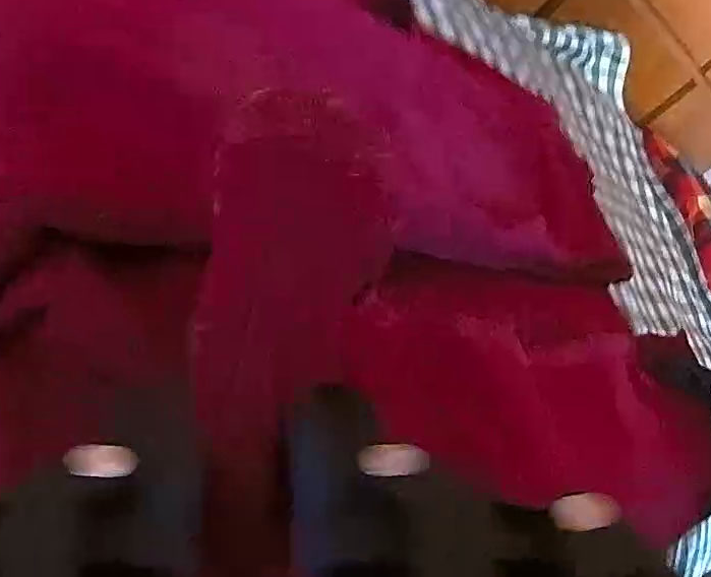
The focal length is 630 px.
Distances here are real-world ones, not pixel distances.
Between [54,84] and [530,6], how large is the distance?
682mm

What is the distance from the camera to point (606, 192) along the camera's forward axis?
57.6cm

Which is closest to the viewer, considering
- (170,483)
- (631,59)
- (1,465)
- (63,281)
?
(170,483)

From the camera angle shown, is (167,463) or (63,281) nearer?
(167,463)

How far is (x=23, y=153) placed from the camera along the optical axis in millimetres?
154

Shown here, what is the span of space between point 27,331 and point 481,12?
570 millimetres

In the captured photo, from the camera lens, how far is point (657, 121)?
102.0 centimetres

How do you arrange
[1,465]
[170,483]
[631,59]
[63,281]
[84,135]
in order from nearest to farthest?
[170,483]
[1,465]
[63,281]
[84,135]
[631,59]

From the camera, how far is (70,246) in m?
0.151

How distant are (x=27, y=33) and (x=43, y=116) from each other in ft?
0.114

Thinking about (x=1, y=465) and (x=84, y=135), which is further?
(x=84, y=135)

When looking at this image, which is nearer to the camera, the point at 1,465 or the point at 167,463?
the point at 167,463

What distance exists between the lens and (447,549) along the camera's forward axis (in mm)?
70

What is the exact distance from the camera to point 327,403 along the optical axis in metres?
0.100

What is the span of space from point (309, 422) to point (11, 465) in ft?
0.233

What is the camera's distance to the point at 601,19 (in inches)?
29.71

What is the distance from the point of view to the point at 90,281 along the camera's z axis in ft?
0.486

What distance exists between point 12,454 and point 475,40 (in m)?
0.503

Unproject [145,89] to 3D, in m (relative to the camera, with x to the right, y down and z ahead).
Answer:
(-0.067, -0.063, 0.187)

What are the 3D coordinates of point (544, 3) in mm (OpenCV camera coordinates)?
(249, -342, 706)

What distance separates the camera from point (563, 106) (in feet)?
2.011

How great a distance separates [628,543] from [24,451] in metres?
0.117

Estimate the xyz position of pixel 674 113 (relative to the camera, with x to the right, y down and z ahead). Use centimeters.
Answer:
(59.5, -29.0, 101.5)
